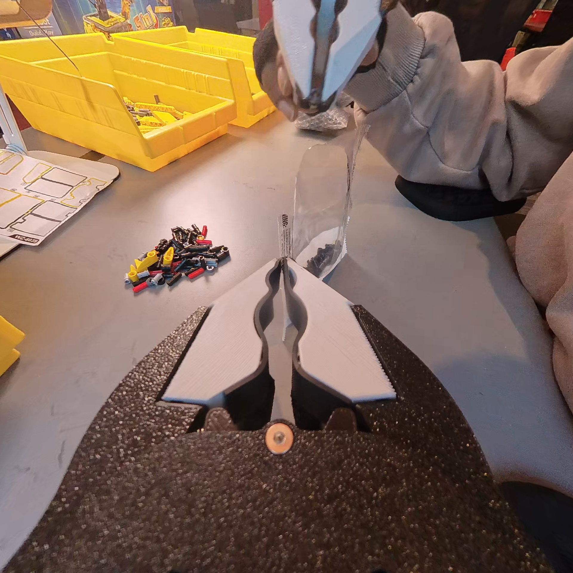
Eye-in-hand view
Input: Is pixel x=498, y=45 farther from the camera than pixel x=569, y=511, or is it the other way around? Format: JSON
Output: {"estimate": "pixel x=498, y=45"}
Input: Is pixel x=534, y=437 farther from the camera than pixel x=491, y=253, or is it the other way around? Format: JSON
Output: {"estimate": "pixel x=491, y=253"}
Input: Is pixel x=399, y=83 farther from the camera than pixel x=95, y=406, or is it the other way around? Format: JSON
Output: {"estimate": "pixel x=399, y=83"}
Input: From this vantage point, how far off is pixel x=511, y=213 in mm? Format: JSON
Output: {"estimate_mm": 357}
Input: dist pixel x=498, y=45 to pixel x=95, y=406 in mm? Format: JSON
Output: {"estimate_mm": 1320}
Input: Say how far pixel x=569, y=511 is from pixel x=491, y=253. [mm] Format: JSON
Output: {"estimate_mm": 248}
